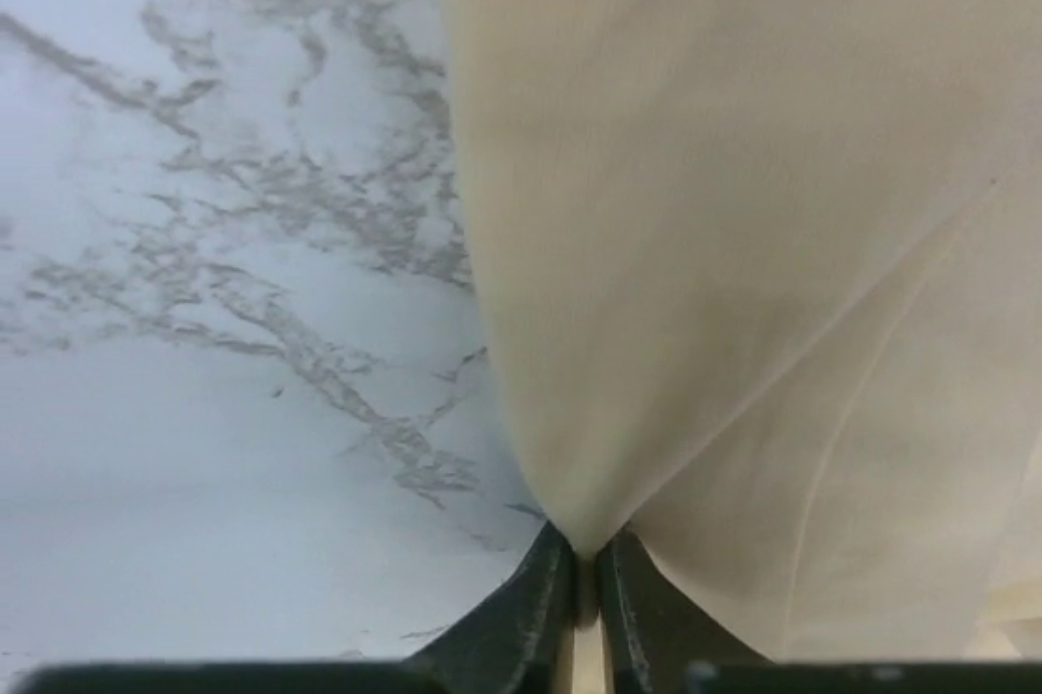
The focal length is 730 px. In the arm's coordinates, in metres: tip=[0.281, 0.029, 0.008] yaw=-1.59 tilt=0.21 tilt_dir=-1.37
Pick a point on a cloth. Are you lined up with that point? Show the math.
Cloth: pixel (833, 247)
Where the gripper would land: (586, 528)
Offset right in the picture: about 0.040 m
Offset up in the picture: about 0.060 m
Picture right, in the arm's axes = (cos(yaw), sin(yaw)) = (cos(-1.59), sin(-1.59)) = (-0.019, -1.000)
Picture up, in the arm's axes = (-sin(yaw), cos(yaw)) = (1.000, -0.019)
Move = offset right * picture right + offset up * picture up = 0.040 * (-0.019, -1.000) + 0.060 * (1.000, -0.019) = (0.059, -0.041) m
Target = tip + move = (0.281, 0.029) + (0.059, -0.041) = (0.340, -0.012) m
Length of the move = sqrt(0.059^2 + (-0.041)^2) = 0.072 m
Lined up (within 0.02 m)? 0.072 >= 0.02, so no
